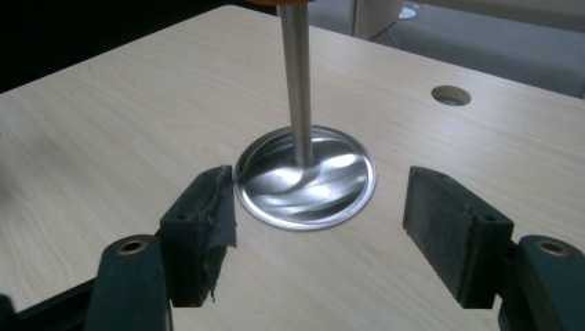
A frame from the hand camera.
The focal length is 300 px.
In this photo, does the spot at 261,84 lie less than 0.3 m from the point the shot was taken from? No.
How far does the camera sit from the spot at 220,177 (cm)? 8.8 cm.
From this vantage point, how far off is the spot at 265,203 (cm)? 28.6 cm.
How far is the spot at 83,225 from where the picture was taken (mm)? 288 mm.
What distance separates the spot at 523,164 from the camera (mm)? 306 mm.
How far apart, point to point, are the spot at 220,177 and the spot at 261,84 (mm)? 369 mm.
